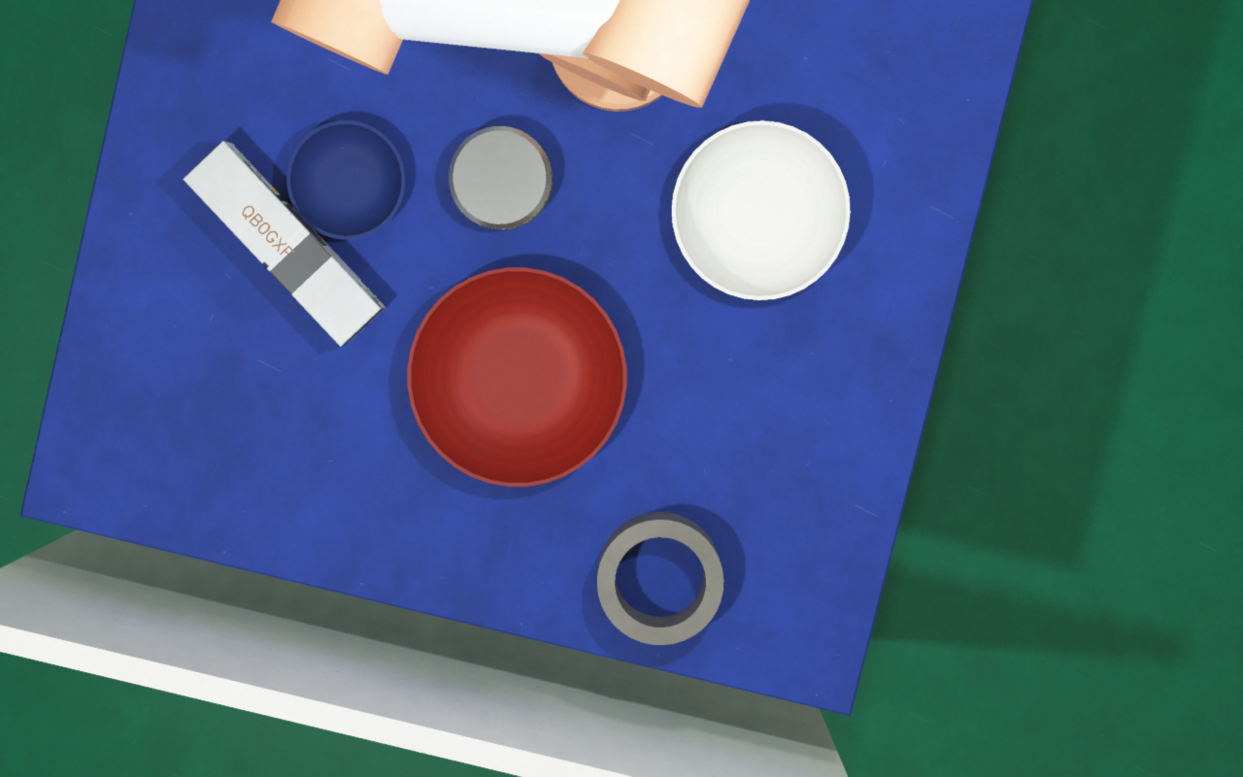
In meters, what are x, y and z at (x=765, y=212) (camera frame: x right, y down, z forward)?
(0.122, -0.149, 1.604)

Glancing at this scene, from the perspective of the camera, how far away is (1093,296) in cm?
233.6

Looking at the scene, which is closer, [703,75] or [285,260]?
[703,75]

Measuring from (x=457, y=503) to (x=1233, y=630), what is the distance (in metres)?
1.183

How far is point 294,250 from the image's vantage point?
1.571 meters

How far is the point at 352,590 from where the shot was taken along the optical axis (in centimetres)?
163.2

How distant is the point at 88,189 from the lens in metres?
2.331

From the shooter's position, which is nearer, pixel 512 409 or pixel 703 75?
pixel 703 75

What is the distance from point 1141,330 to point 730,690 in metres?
0.798

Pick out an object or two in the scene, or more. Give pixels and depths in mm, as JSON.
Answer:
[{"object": "bowl", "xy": [760, 210], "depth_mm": 1603}]

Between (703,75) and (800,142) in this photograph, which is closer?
(703,75)

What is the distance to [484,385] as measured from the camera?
161.5cm

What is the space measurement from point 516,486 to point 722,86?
1.237 feet

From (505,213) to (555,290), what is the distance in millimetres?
77

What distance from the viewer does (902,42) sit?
159.7cm

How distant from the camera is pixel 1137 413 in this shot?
234.6cm

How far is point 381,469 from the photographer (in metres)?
1.624

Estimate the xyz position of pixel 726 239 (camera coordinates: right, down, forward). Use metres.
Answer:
(0.089, -0.126, 1.605)
